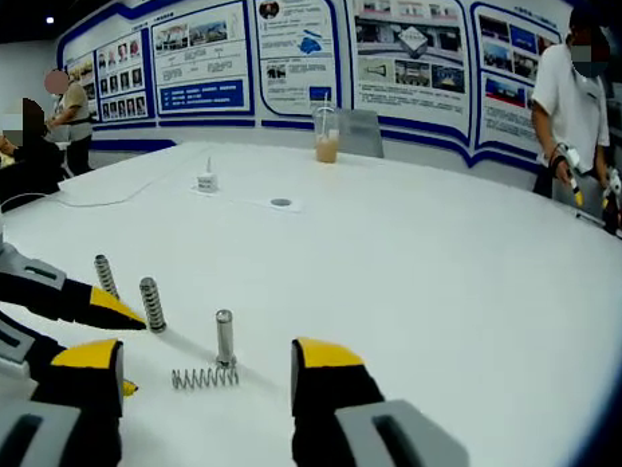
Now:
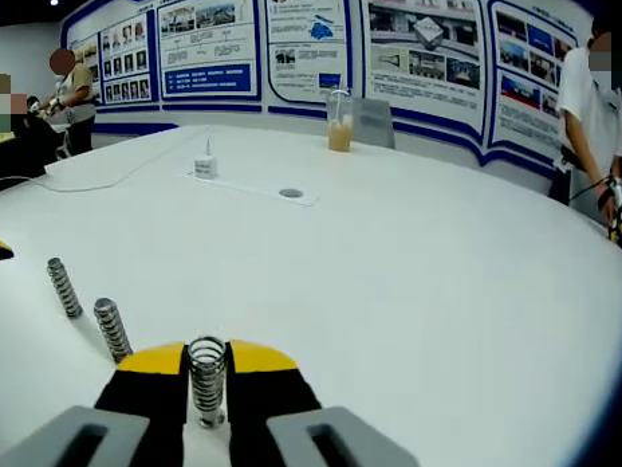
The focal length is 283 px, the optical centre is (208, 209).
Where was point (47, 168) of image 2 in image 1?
[60, 185]
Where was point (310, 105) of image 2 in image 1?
[301, 117]
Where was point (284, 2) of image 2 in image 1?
[274, 18]
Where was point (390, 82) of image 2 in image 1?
[377, 92]
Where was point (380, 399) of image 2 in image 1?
[351, 348]
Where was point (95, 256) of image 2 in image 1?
[123, 258]
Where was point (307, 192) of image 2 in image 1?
[295, 201]
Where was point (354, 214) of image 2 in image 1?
[335, 217]
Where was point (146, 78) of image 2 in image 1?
[142, 95]
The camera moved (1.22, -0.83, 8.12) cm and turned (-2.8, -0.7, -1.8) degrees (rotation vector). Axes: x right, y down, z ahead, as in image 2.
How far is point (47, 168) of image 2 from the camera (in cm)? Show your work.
In image 1: (60, 185)
Lens distortion: too large to triangulate
Depth ~ 72.2 cm
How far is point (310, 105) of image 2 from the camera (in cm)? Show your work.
In image 1: (301, 117)
Lens distortion: too large to triangulate
Depth ~ 197.8 cm
